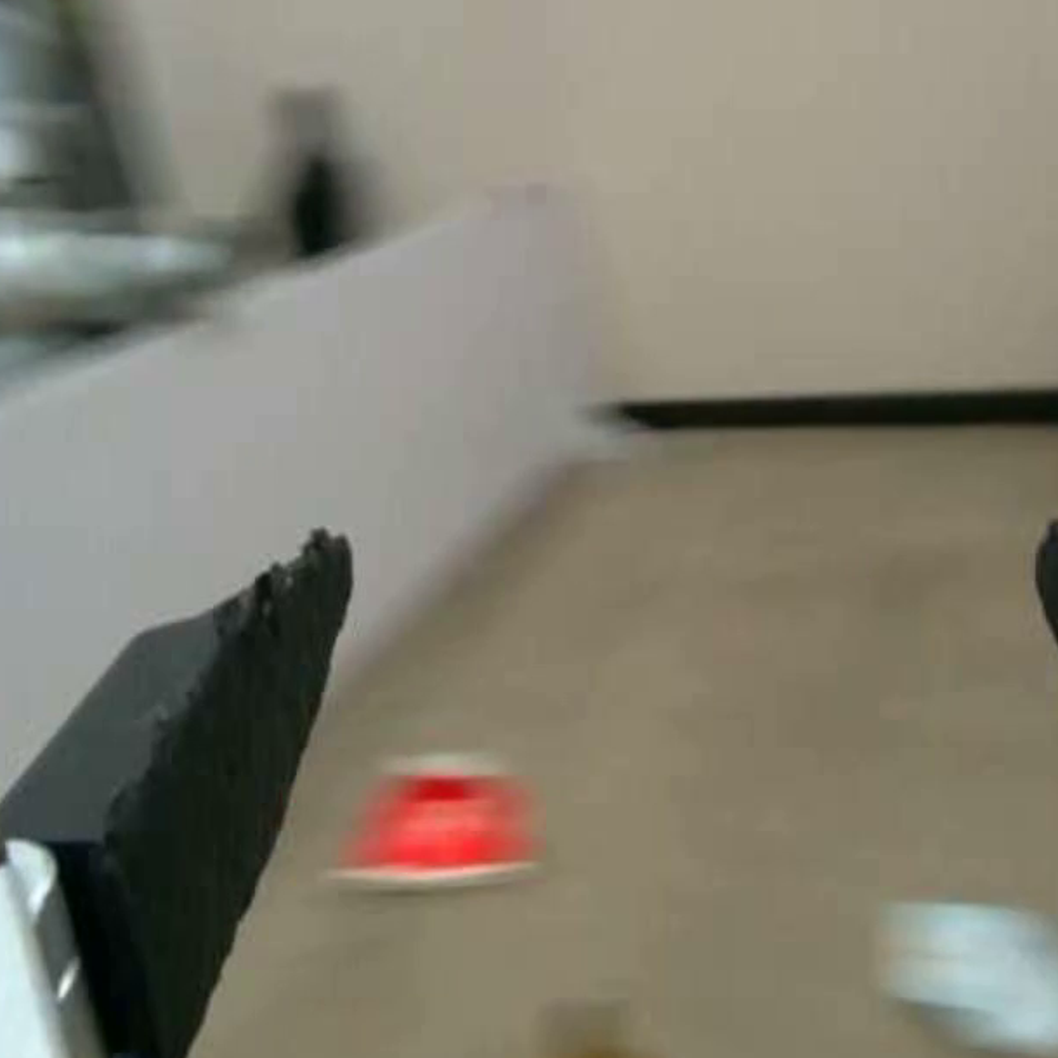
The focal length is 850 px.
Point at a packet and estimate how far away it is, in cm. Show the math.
Pixel: (441, 822)
Endpoints: (358, 820), (535, 820)
Apparent size = 535 - 358 = 177 px
Actual size ≈ 18.5 cm
Distance from the camera = focal length × actual size / apparent size = 850 × 18.5 / 177 = 88.8 cm
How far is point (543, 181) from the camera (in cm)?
163.5
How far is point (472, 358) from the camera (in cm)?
144.9
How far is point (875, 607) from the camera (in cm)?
111.6
